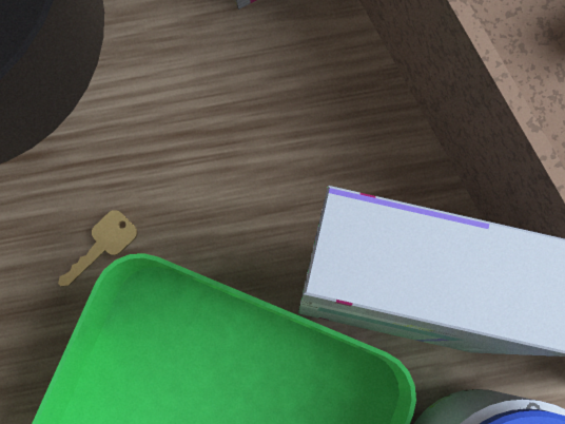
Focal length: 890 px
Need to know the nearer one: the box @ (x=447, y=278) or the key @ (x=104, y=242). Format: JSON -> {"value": "box"}
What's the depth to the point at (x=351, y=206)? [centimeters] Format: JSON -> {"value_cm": 29}
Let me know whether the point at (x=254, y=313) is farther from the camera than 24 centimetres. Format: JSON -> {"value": true}
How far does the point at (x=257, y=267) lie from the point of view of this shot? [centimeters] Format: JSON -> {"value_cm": 46}
